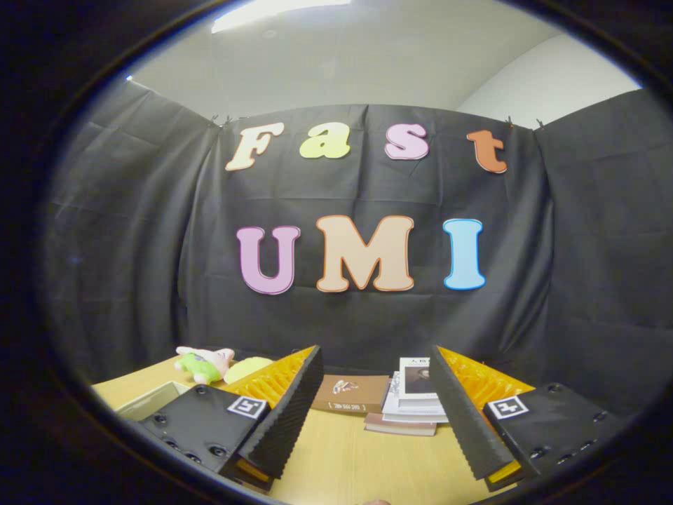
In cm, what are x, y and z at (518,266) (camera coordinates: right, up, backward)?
(74.8, -6.0, -73.7)

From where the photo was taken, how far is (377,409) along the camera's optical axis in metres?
0.41

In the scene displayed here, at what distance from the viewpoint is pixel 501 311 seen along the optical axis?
0.73m

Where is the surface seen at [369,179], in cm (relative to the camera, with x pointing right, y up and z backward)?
(12.8, 35.0, -91.5)

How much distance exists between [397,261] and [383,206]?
0.26 meters

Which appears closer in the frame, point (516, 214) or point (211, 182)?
point (516, 214)

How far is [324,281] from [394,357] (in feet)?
1.46

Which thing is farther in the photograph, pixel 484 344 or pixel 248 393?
pixel 484 344

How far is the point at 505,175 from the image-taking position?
815 millimetres

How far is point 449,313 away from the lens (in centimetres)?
80.4

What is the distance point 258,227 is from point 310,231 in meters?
0.23

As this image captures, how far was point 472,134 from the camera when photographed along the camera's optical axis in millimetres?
859

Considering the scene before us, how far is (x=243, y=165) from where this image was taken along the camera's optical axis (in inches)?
38.59

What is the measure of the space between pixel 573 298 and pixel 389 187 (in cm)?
100.1

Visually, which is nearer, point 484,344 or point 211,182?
point 484,344

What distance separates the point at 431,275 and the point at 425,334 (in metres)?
0.28

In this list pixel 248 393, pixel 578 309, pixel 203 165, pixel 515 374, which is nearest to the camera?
pixel 248 393

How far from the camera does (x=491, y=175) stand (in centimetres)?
82.8

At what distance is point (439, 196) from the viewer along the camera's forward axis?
2.819 feet

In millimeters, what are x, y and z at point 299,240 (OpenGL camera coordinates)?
(-149, 53, -913)

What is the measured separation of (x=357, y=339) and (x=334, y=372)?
193mm

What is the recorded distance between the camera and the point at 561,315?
60.7 centimetres

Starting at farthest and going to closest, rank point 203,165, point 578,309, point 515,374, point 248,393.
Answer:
1. point 203,165
2. point 515,374
3. point 578,309
4. point 248,393
